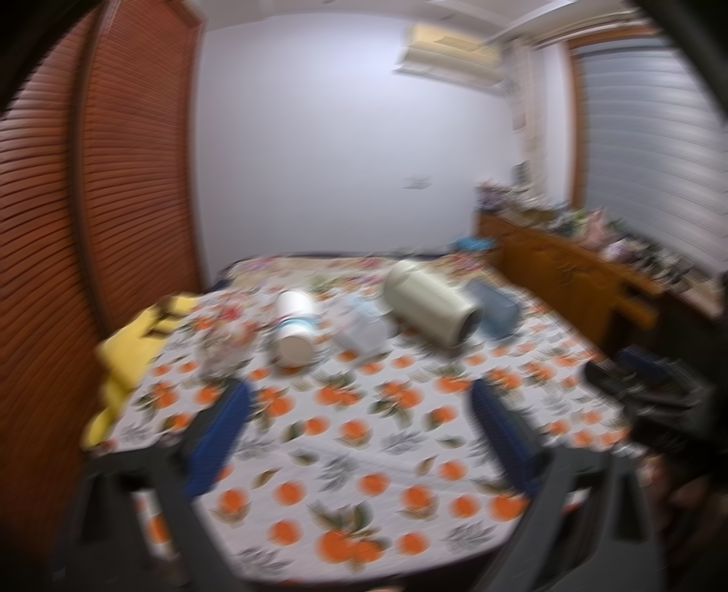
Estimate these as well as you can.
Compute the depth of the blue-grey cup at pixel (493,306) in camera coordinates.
39 cm

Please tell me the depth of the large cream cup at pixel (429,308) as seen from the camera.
36 cm

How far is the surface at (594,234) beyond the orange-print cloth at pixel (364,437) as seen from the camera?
95 cm

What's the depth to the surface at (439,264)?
149 cm

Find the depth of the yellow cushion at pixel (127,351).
40 cm

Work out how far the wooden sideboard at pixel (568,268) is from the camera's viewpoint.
128 cm

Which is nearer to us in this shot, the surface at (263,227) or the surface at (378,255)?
The surface at (378,255)

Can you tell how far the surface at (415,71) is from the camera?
167 cm

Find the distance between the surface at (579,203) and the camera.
152 cm

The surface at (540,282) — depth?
154 cm

